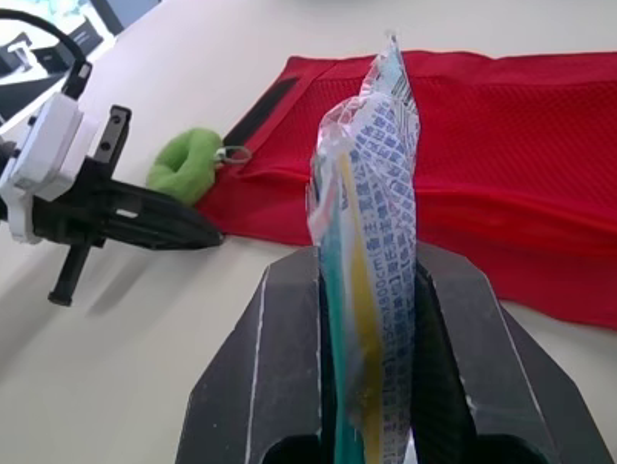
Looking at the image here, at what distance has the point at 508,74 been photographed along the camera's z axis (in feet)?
1.202

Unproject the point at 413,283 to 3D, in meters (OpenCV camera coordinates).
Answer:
(0.013, 0.006, 0.074)

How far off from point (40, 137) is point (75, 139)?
0.021 m

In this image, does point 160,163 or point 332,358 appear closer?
point 332,358

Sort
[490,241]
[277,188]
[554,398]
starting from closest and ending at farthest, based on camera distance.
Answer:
[554,398] < [490,241] < [277,188]

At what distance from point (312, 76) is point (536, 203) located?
241 mm

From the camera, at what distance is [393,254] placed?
0.072 metres

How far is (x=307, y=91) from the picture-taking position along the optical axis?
1.479 ft

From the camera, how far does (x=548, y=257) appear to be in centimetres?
26.1

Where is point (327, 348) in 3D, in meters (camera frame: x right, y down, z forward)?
(0.002, 0.013, 0.066)

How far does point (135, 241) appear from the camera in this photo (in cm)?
38.3

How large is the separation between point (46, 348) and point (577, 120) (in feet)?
1.096

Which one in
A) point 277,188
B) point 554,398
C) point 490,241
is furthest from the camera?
point 277,188

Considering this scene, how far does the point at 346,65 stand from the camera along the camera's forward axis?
1.506 feet

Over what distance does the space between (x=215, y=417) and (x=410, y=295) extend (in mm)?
27

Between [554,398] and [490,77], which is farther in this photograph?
[490,77]

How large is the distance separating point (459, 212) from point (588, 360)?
0.315 feet

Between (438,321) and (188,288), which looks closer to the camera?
(438,321)

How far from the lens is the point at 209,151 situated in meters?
0.410

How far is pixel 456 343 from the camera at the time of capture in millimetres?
64

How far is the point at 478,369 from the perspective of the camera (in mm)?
63

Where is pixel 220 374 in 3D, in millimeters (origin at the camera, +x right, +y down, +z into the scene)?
(-10, 15, 64)
